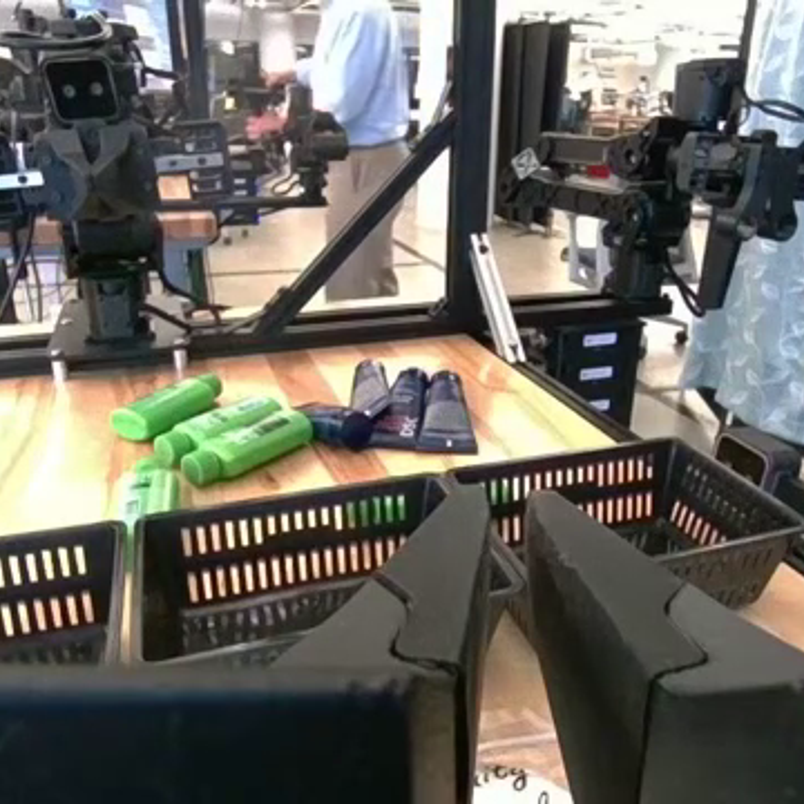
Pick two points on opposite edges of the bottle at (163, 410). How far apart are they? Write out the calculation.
Physical size: about 10.5 cm
Edge pixels: (117, 431), (219, 386)
Apparent size = sqrt((219 - 117)^2 + (431 - 386)^2) = 111 px
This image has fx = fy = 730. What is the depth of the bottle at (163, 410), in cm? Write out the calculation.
Depth = focal length * physical size / apparent size = 730 * 10.5 / 111 = 69.1 cm
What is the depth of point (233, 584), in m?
0.42
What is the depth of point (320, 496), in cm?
42.2
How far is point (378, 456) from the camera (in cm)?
61.6
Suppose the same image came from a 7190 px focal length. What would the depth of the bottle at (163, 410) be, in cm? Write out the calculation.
Depth = focal length * physical size / apparent size = 7190 * 10.5 / 111 = 680.1 cm
